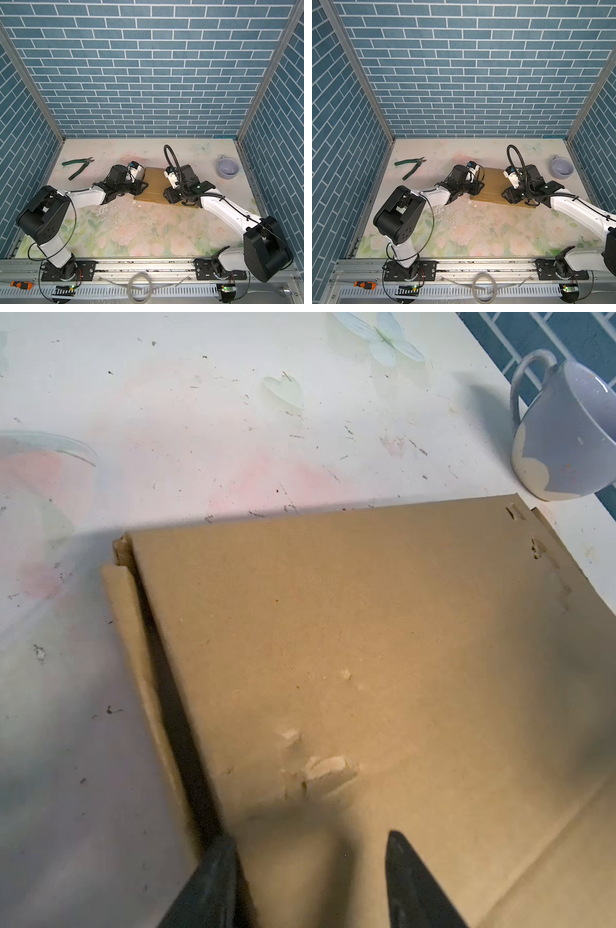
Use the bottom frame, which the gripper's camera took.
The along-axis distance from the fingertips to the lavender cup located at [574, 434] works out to 30.0 cm.
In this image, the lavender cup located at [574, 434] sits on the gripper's right.
